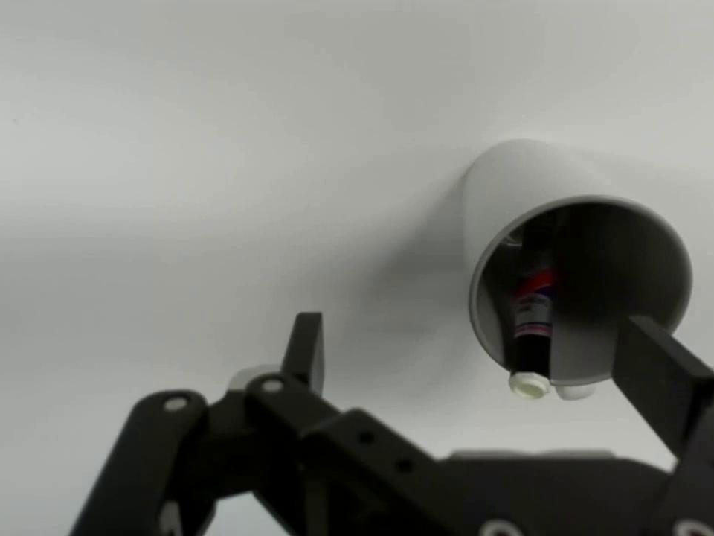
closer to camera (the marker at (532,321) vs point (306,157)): marker at (532,321)
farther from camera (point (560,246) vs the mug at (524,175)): point (560,246)
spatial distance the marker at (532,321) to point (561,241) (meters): 0.069
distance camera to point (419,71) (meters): 0.303
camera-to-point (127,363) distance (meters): 0.410
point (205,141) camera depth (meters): 0.330
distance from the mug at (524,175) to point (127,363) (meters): 0.318
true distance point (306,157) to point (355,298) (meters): 0.100
